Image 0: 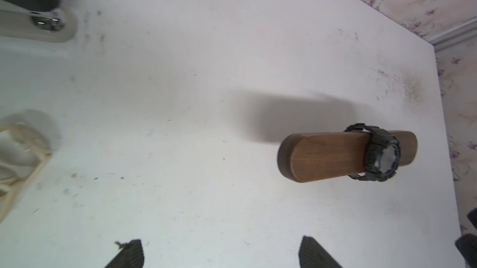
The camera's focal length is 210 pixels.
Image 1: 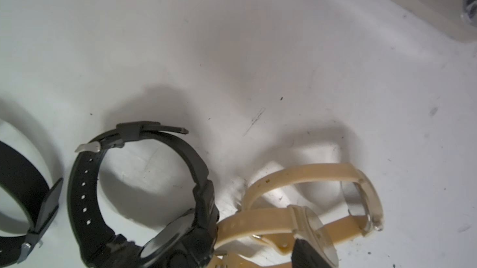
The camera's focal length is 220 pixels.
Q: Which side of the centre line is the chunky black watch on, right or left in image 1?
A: left
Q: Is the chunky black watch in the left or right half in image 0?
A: right
